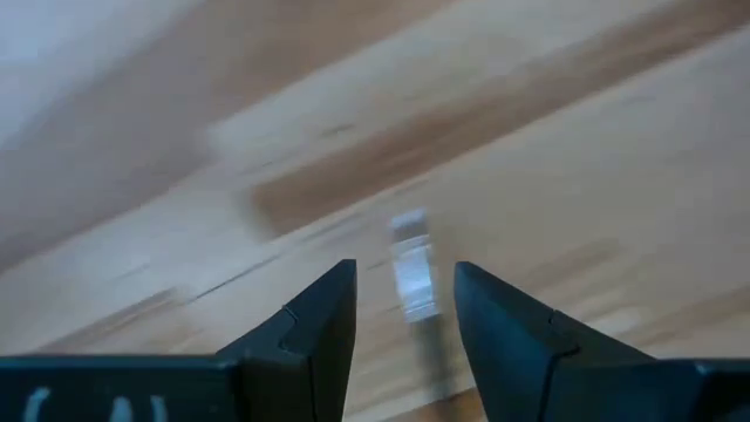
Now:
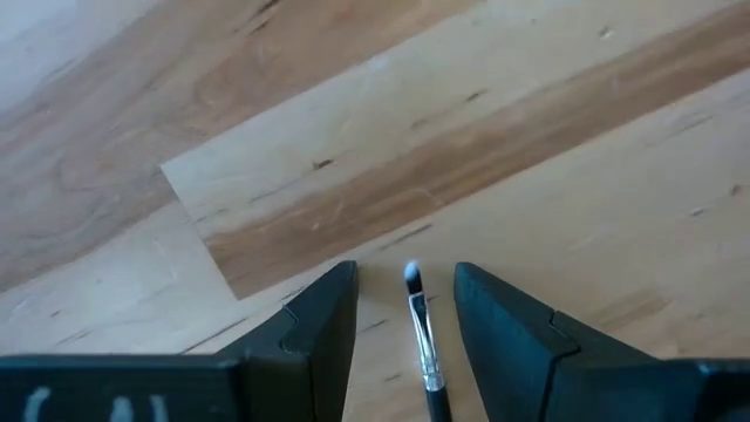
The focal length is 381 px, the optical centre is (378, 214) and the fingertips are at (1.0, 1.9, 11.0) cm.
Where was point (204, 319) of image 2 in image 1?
[232, 262]
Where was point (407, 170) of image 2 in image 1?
[408, 132]
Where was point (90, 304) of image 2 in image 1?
[135, 250]
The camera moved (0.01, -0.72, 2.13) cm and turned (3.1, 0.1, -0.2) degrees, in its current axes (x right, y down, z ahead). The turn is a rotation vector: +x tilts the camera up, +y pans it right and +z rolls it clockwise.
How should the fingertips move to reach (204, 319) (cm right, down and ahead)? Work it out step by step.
Match in image 1: (232, 262)
Lens distortion: small
Corrected for the turn = (232, 262) rotated by (-3.1, -0.1, 0.2) degrees = (230, 283)
Shift in y = 283 − 319 = -36 px
Pixels from centre = 283 − 214 = 69 px
Depth = (focal length × move down − pixels from centre × move ahead) / shift = (381 × (-0.72) − 69 × 2.13) / (-36) = (-274.32 − 146.97) / (-36) = -421.29 / (-36) = 11.7 cm
Right of the camera = (x − centre x) × depth / focal length = (204 − 378) × 11.7 / 381 = -5.3 cm
Down from the camera = (y − centre y) × depth / focal length = (319 − 214) × 11.7 / 381 = 3.2 cm
Offset = (right, down, depth) − fingertips = (-5.3, 3.2, 11.7) − (1.0, 1.9, 11.0) = (-6.3, 1.3, 0.7) cm
Is that point where the fingertips would close? no
